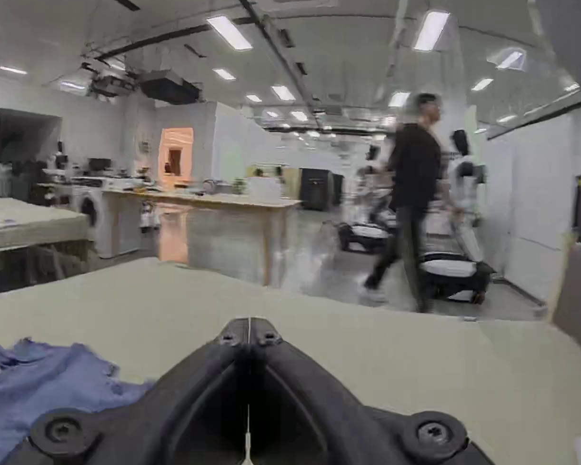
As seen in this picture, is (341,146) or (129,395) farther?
(341,146)

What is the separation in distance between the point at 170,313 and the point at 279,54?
5.633 m

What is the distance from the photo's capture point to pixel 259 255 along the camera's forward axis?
3.484 meters

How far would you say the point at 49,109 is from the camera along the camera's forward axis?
4.478 m

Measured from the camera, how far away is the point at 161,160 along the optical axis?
7.411m

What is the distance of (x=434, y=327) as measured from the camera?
87.8cm

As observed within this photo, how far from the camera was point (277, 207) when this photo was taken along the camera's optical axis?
1.898m

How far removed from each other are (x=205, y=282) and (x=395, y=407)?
0.899 metres

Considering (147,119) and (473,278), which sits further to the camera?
(147,119)

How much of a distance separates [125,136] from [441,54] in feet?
28.814

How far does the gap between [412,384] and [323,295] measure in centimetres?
179.3

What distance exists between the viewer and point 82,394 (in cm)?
38.0

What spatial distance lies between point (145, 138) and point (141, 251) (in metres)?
5.834

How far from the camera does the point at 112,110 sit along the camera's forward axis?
6207 mm

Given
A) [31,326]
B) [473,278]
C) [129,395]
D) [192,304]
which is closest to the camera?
[129,395]

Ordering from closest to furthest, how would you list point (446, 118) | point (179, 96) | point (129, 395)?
point (129, 395) < point (446, 118) < point (179, 96)

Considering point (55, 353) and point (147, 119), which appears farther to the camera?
point (147, 119)

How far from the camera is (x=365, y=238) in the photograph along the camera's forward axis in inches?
146.91

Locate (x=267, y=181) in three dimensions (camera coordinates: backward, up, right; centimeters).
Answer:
(-207.9, 39.5, -17.3)

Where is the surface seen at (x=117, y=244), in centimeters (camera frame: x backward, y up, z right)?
(-240.6, -15.8, -177.1)

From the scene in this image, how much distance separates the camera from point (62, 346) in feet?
1.616

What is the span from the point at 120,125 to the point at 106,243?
20.556 feet

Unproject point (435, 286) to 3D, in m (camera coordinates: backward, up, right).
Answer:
(-2.247, -0.500, 1.321)
